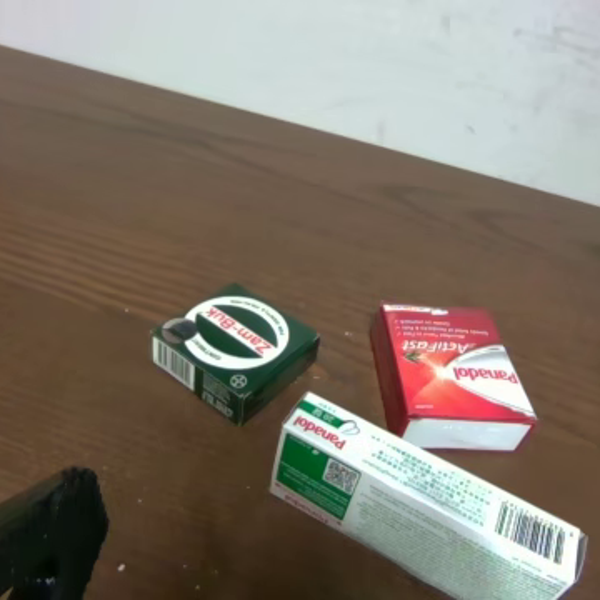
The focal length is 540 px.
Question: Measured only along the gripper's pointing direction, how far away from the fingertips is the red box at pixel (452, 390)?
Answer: 16.2 centimeters ahead.

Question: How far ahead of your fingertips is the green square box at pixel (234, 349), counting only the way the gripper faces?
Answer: Around 16.9 centimeters to go.

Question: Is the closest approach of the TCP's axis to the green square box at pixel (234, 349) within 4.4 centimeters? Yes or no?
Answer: No

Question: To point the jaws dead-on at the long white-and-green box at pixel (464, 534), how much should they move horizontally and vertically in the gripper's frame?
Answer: Move 4.4 centimeters right and 9.3 centimeters down.

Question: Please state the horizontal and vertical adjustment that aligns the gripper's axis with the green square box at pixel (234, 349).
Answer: It's 5.8 centimeters left and 7.3 centimeters down in the gripper's frame.

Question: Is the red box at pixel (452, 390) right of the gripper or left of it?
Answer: right

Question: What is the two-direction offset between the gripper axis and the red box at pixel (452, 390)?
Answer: To center the red box at pixel (452, 390) on the tool axis, the gripper moves 5.4 centimeters right and 9.3 centimeters down.

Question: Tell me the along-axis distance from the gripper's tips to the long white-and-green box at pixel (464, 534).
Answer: Approximately 7.1 centimeters.

